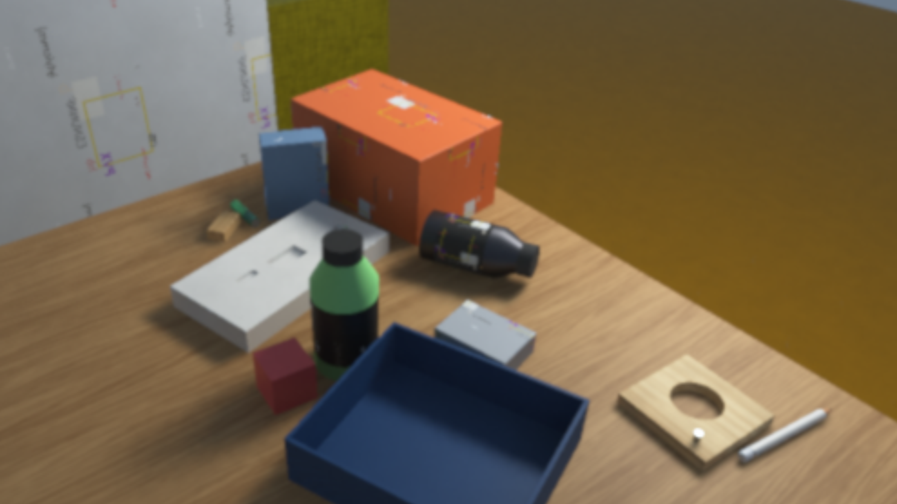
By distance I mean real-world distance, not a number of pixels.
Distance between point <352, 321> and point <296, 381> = 0.059 m
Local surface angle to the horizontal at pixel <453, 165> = 90 deg
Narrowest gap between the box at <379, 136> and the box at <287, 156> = 0.006 m
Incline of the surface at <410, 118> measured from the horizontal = 0 deg
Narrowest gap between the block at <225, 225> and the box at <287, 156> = 0.027 m
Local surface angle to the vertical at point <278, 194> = 0 deg
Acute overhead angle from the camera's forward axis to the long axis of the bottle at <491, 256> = 70 deg
